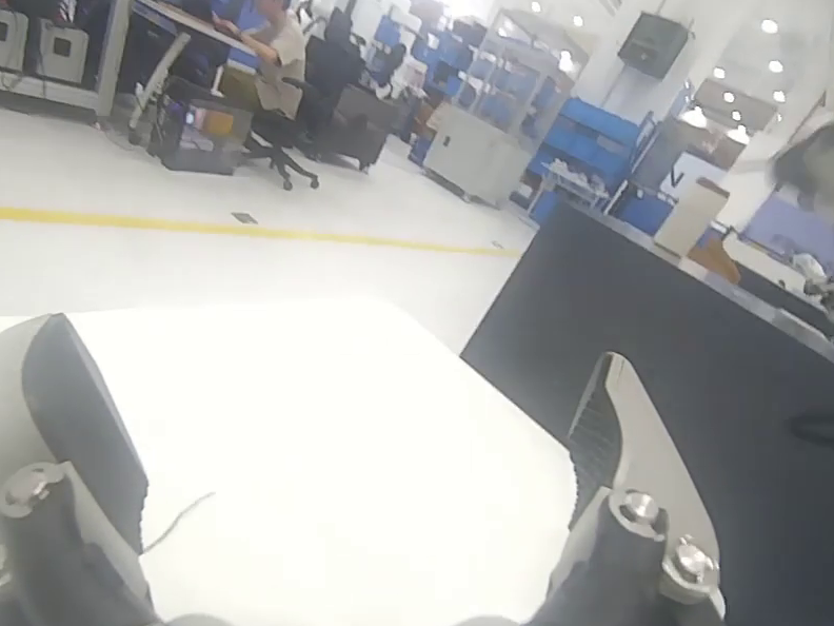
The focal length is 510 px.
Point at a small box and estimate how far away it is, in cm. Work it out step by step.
Location: (60, 43)
Endpoints: (58, 80), (65, 26)
Apparent size = sqrt((65 - 58)**2 + (80 - 26)**2) = 54 px
Physical size ~ 27.3 cm
Depth = focal length * physical size / apparent size = 510 * 27.3 / 54 = 257.8 cm
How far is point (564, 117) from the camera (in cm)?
616.7
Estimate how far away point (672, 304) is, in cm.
79.7
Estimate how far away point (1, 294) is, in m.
1.416
